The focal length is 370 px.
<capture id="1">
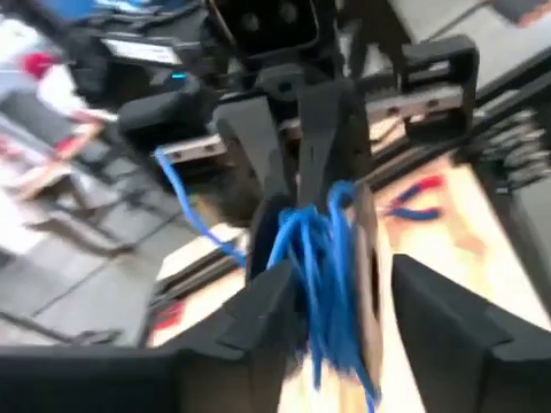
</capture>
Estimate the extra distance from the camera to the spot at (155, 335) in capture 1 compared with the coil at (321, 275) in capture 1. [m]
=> about 0.70 meters
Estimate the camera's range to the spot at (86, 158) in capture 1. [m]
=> about 3.43 meters
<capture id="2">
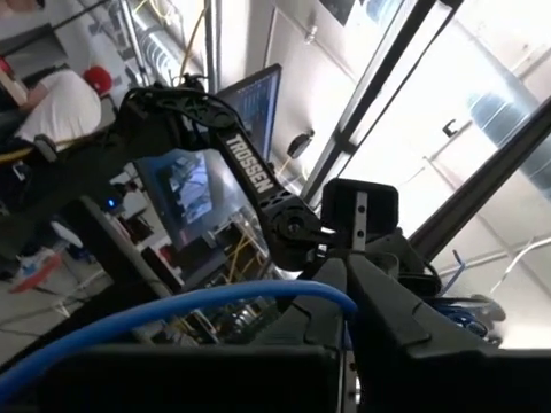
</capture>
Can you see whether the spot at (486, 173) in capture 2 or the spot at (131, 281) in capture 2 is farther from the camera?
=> the spot at (131, 281) in capture 2
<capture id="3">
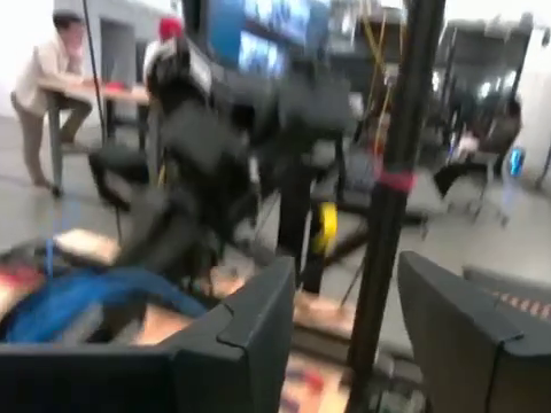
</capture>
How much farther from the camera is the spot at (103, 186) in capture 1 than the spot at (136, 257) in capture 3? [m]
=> 3.31 meters
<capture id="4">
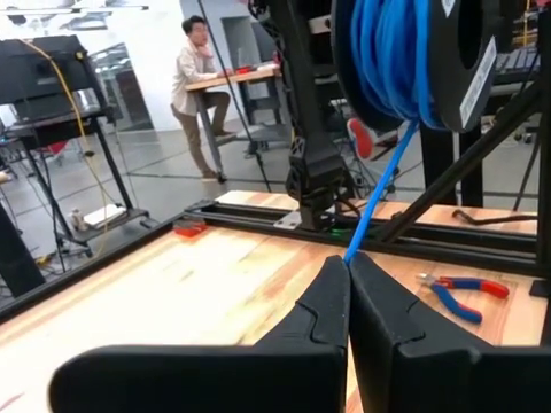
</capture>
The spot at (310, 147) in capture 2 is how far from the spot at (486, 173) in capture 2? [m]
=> about 3.23 meters
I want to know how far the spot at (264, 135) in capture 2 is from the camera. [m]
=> about 1.14 meters
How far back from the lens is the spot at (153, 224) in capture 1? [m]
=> about 3.48 meters
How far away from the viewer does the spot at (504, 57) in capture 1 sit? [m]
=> about 1.59 meters
